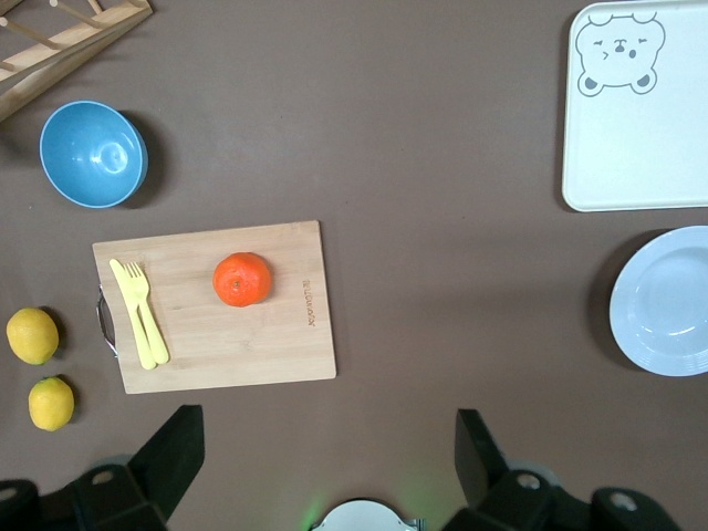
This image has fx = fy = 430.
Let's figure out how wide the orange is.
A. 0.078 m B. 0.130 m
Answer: A. 0.078 m
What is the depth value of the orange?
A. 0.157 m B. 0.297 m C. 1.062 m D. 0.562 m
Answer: D. 0.562 m
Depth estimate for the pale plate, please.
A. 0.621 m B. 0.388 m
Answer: A. 0.621 m
